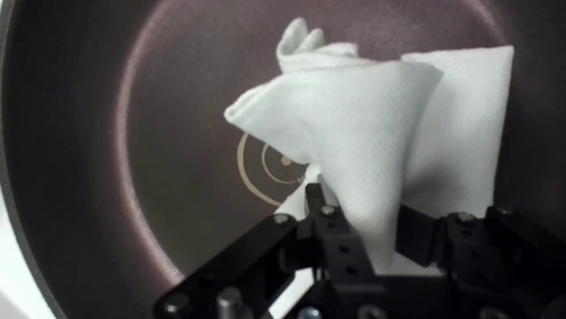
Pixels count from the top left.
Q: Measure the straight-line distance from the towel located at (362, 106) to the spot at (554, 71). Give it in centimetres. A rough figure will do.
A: 9
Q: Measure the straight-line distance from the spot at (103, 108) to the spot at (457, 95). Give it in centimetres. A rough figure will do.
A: 19
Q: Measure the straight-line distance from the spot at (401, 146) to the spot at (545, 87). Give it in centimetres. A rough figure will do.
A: 7
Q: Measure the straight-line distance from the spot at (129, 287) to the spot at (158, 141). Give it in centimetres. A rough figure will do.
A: 9
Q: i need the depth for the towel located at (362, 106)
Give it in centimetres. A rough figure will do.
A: 12
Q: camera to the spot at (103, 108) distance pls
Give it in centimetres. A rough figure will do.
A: 20
